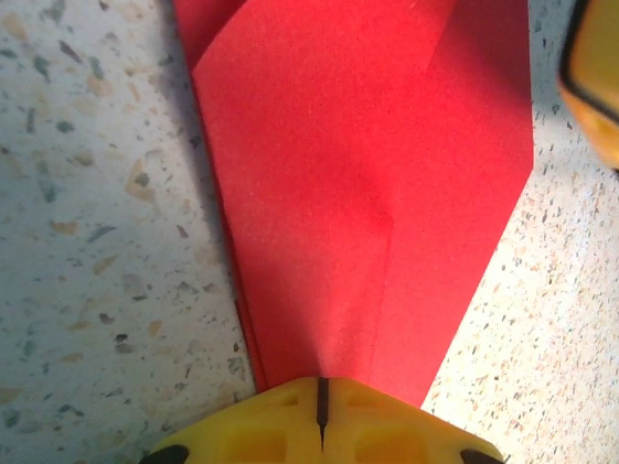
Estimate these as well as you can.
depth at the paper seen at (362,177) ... 3.4 inches
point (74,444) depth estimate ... 2.6 inches
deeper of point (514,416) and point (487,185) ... Point (514,416)
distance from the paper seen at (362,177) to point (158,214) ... 1.6 inches
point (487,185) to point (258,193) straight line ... 2.7 inches
